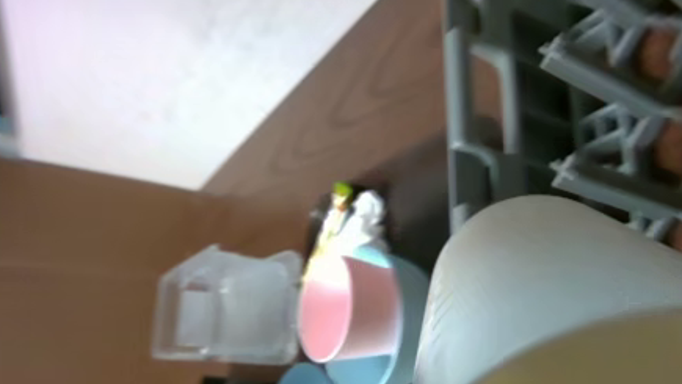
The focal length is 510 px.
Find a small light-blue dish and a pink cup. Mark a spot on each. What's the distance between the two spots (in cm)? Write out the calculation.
Small light-blue dish: pixel (366, 375), depth ≈ 40.1 cm
Pink cup: pixel (351, 279), depth ≈ 33.8 cm
Gap in the image plane ≈ 8.0 cm
Depth gap = 40.1 − 33.8 = 6.3 cm
Total distance = √(gap in the image plane² + depth gap²) = √(8.0² + 6.3²) = 10.2 cm
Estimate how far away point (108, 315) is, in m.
1.07
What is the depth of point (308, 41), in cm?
62.6
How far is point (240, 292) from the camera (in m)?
0.78
